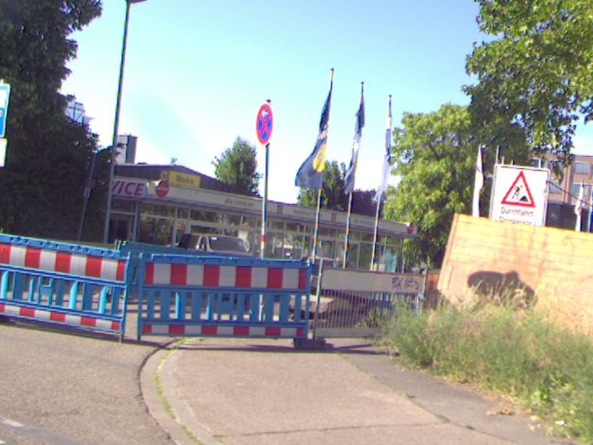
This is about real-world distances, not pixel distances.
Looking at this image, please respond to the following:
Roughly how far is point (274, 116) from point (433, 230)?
2060 inches

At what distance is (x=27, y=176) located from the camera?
21990 millimetres

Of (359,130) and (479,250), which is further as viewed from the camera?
(359,130)

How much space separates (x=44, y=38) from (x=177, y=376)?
16.4 m

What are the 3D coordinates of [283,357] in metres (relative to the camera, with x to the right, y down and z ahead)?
(-0.13, 1.54, 10.22)

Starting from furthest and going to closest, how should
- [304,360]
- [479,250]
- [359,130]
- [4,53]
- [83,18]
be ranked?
[359,130] → [83,18] → [4,53] → [479,250] → [304,360]

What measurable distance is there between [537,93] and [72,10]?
1238 centimetres

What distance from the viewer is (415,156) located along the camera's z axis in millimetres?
66438

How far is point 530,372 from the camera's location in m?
8.39

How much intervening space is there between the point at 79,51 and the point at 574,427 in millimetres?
19236

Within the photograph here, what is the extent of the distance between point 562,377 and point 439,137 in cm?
6268

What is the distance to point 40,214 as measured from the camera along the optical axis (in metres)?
22.5

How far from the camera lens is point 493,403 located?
8236 mm

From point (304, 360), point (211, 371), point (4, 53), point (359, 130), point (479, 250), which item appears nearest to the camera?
point (211, 371)

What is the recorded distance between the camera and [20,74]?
2232cm

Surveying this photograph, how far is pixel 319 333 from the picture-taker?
1132 centimetres

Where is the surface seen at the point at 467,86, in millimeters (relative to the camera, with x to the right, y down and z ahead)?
(4883, -3702, 24334)

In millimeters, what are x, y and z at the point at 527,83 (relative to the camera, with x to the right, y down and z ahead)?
(5766, -3305, 21162)

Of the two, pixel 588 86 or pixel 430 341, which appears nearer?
pixel 430 341

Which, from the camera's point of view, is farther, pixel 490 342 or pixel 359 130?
pixel 359 130

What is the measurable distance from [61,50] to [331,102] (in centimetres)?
1192

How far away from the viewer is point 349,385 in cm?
871

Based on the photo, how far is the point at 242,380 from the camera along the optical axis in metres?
8.69
